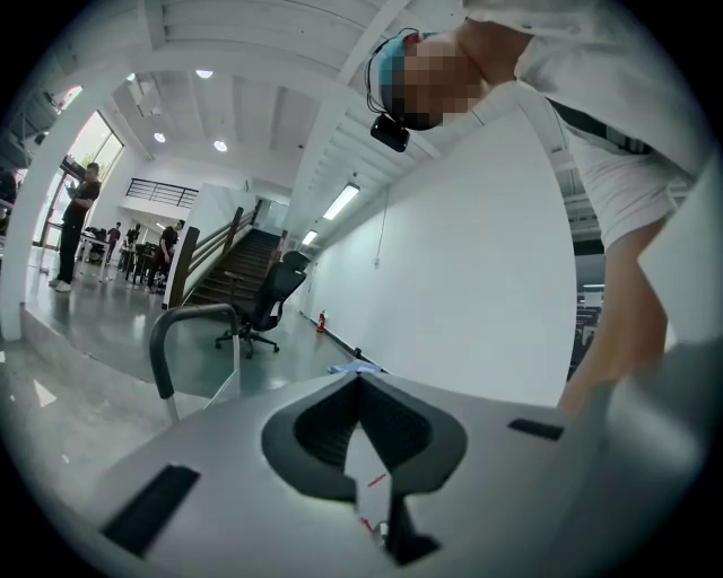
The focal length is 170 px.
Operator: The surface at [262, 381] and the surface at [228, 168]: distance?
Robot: 22.0 ft.
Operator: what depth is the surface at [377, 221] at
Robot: 7.8 ft.
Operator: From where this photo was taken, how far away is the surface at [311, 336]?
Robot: 8.9 ft.
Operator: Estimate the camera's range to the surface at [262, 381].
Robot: 3.4 ft.
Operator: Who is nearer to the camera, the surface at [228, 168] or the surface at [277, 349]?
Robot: The surface at [277, 349].
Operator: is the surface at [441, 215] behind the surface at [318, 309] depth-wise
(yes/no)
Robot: No.
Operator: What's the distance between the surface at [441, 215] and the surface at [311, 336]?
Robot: 8.3 ft.
